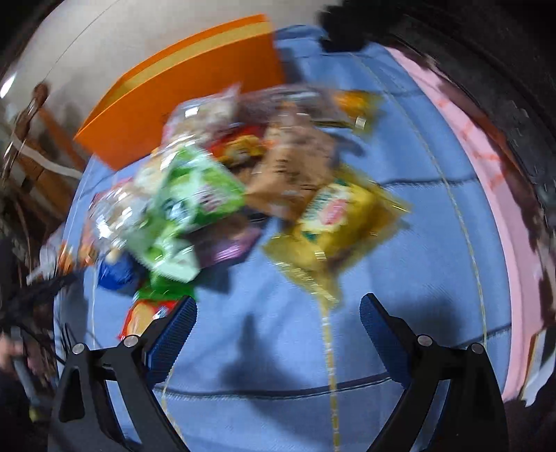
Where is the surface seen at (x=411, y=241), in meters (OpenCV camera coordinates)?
(0.116, 0.004, 0.162)

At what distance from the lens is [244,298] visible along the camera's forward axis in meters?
0.17

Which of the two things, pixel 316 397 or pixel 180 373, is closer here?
pixel 316 397

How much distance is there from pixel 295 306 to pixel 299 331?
0.02m

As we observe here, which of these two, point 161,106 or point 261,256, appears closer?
point 261,256

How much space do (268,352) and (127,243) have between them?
0.15 meters

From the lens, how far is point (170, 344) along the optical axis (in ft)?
0.25

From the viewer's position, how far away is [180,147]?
6.87 inches

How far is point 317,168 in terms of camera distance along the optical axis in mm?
156

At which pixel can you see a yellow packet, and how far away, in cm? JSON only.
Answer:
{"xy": [334, 223], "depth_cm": 13.9}

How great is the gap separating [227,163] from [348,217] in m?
0.11

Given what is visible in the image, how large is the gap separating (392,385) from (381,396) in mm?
12

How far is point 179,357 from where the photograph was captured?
16.5 cm

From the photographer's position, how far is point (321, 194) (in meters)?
0.15

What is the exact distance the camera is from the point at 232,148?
0.557 ft

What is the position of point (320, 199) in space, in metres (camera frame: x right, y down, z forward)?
(0.030, -0.027, 0.150)

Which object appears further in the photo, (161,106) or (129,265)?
(161,106)

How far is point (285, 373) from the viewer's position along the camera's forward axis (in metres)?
0.14
